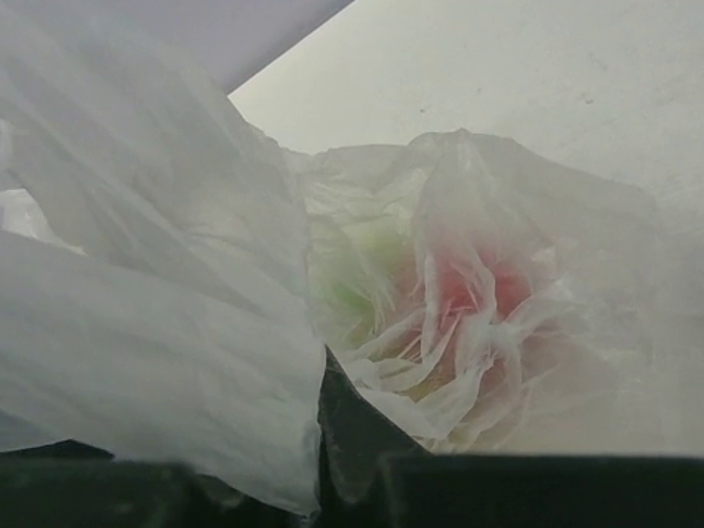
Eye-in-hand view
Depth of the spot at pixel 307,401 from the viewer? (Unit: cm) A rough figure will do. The estimated depth of the spot at pixel 307,401 from the camera is 10 centimeters.
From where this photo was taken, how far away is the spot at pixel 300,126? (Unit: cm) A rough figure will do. The spot at pixel 300,126 is at a depth of 62 centimeters.
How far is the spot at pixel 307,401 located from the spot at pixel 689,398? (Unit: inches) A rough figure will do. Going straight from the spot at pixel 307,401 to the spot at pixel 689,398 covers 9 inches.
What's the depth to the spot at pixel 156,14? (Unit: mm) The spot at pixel 156,14 appears at a camera distance of 692 millimeters.
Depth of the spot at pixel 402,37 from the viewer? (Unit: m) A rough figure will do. The camera is separated from the spot at pixel 402,37 by 0.57 meters.
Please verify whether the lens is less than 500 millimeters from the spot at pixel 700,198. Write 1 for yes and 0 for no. 1
